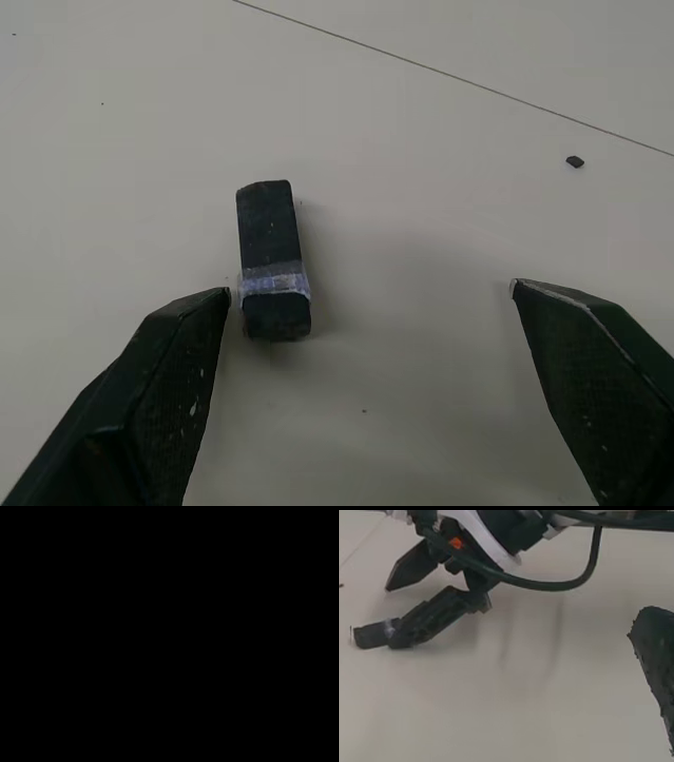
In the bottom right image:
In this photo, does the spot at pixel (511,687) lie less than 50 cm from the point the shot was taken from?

Yes.

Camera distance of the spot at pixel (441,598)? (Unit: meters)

0.351 m.

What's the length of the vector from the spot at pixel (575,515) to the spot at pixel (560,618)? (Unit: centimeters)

11.1 cm.

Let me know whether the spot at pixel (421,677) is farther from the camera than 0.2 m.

Yes.

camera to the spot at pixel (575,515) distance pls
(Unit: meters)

0.319 m.

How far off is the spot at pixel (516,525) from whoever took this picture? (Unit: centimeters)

33.0 cm.

